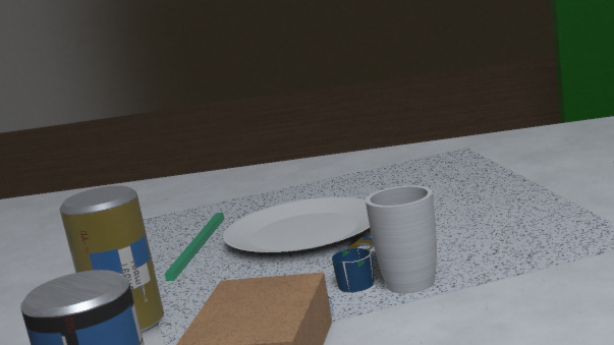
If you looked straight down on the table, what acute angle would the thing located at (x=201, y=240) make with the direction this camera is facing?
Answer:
14°
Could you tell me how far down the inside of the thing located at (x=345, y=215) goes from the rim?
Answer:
0.4 inches
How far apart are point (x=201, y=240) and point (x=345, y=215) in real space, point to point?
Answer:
6.3 inches
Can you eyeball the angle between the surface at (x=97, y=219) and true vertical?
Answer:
0°
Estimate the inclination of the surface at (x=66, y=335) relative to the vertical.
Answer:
0°
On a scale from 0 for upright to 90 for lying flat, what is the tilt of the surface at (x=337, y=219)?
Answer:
90°
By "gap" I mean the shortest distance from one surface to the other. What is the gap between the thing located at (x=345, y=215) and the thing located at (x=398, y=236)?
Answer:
3.9 inches
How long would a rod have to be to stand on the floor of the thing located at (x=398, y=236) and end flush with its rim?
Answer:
3.0 inches
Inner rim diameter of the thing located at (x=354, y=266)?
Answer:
1.3 inches
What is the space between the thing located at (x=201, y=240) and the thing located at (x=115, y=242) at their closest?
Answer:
2.7 inches
